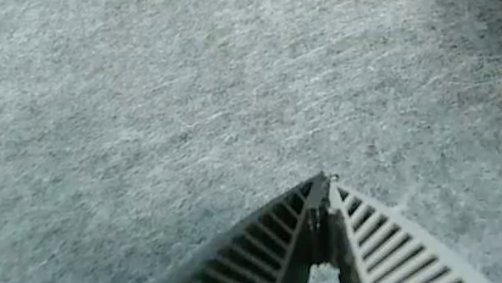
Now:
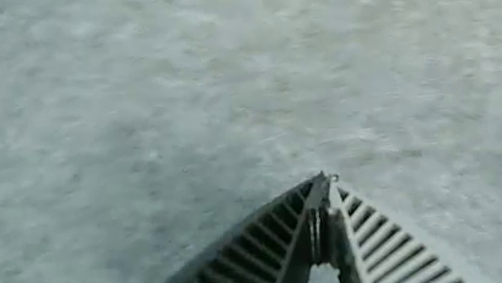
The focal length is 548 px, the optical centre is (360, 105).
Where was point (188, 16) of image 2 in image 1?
out of view
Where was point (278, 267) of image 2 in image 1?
on the gripper
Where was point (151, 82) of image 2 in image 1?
out of view
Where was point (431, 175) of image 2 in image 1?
[201, 155]
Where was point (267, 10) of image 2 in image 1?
[0, 34]
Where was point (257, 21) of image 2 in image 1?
out of view
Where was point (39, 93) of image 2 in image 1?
out of view
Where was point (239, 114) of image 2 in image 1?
out of view
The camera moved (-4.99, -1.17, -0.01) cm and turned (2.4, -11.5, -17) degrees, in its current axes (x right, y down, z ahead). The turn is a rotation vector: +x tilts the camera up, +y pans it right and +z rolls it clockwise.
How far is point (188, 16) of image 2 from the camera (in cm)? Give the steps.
Match in image 1: out of view, so can't triangulate
Depth by eye ≈ 29.2 cm
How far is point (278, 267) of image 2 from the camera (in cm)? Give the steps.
Match in image 1: it moves with the camera, so can't triangulate
Depth by eye ≈ 10.1 cm
